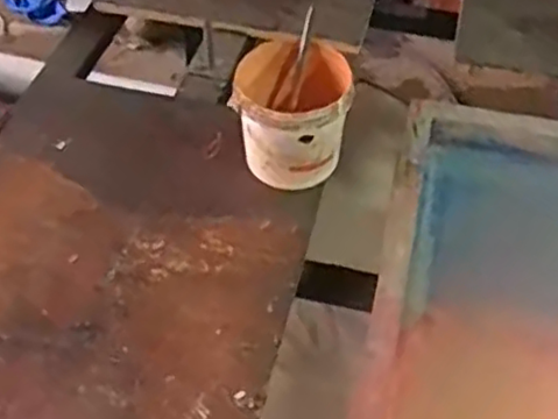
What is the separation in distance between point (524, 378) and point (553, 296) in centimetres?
10.3

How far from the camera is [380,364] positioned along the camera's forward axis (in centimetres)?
69.1

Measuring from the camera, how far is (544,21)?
3.704 ft

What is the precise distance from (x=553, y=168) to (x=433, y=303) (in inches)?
9.26

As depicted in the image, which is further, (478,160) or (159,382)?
(478,160)

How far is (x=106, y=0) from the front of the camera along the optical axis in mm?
1134

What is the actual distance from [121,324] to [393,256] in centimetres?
28.3

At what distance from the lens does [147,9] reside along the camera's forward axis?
3.765ft

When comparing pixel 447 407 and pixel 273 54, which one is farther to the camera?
pixel 273 54

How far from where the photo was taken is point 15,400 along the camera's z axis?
692mm

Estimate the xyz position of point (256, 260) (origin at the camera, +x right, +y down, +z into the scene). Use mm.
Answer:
(-23, 54, 796)

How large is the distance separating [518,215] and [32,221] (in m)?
0.549

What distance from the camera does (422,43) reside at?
7.461 ft

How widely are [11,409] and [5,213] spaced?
0.781 feet

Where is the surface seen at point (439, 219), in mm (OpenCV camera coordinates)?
(185, 11, 854)

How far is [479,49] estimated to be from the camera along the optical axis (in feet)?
3.492

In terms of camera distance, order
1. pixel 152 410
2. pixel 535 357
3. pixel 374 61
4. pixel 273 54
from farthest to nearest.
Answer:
pixel 374 61 → pixel 273 54 → pixel 535 357 → pixel 152 410

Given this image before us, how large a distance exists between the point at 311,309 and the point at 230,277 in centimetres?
65.1

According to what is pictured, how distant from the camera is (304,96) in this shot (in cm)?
87.4

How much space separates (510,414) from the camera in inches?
28.88

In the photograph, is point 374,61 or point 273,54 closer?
point 273,54

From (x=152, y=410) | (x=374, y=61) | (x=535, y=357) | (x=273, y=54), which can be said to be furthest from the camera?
(x=374, y=61)

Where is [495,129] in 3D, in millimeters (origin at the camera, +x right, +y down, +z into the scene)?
(265, -98, 904)
